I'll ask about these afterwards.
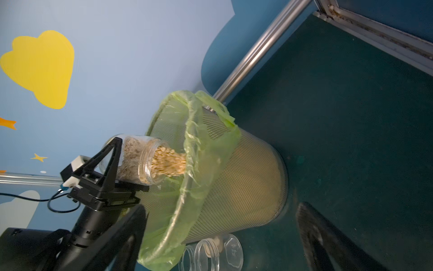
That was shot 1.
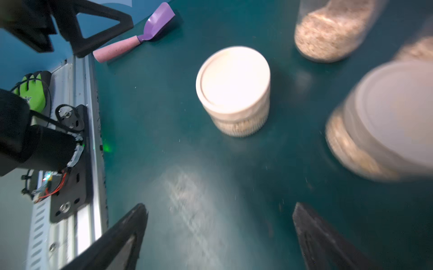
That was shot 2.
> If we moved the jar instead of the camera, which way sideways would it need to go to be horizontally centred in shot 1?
Right.
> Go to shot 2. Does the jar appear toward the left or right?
Right.
